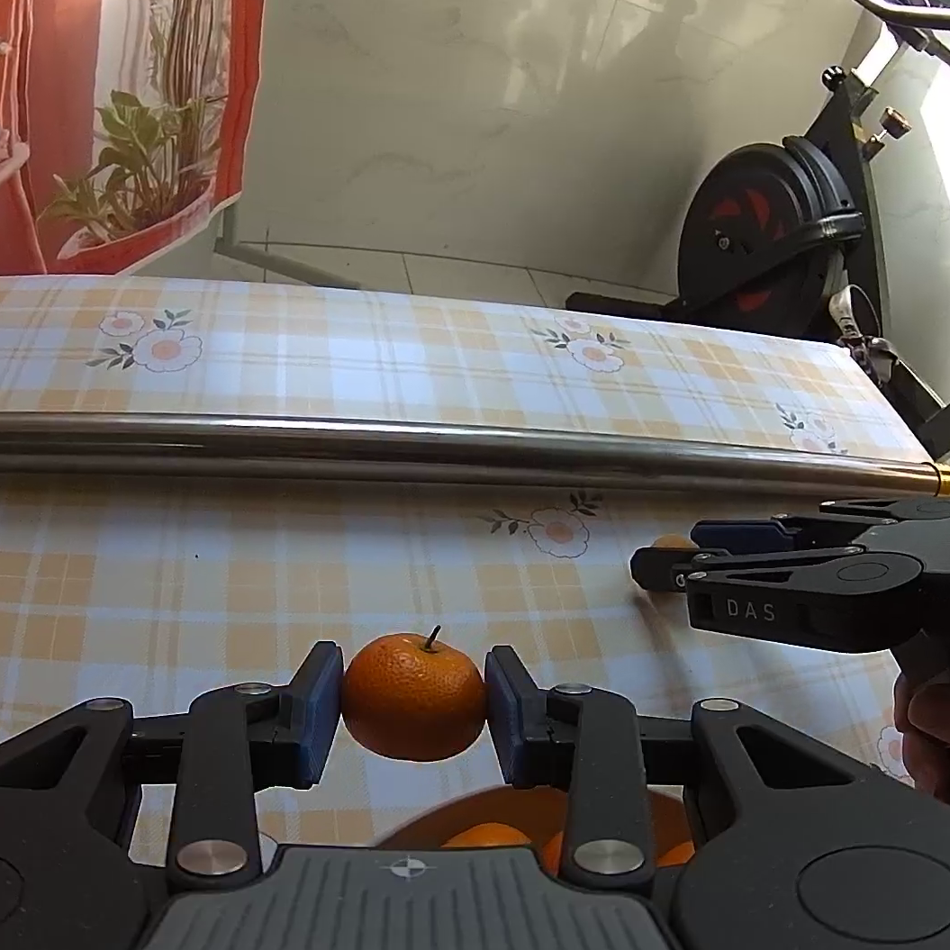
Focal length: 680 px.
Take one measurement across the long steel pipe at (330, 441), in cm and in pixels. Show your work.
Physical size: about 2.7 cm
Opposite edges: (330, 479), (331, 419)
Apparent size = sqrt((331 - 330)^2 + (479 - 419)^2) = 60 px
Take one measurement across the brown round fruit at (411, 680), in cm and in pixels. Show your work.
Physical size: about 2.8 cm
Opposite edges: (408, 634), (418, 761)
Apparent size = sqrt((418 - 408)^2 + (761 - 634)^2) = 127 px
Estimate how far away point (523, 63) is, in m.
1.122
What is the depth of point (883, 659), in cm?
30.2
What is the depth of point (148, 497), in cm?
28.2
